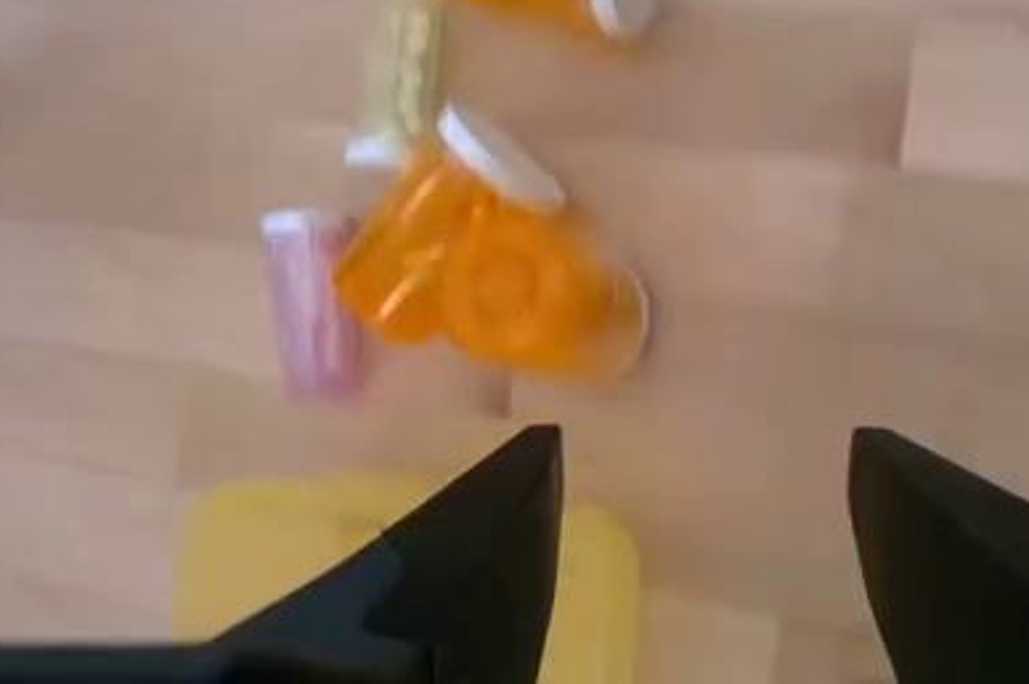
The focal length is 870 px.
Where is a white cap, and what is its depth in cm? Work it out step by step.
Location: (476, 141)
Endpoints: (440, 114), (559, 208)
Span in pixels = √((559 - 440)² + (208 - 114)²) = 152 px
True span ≈ 4.4 cm
Distance from the camera = focal length × true span / span in pixels = 870 × 4.4 / 152 = 25.2 cm
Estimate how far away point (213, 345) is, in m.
0.318
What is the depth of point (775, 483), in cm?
26.9
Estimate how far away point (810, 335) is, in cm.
26.7
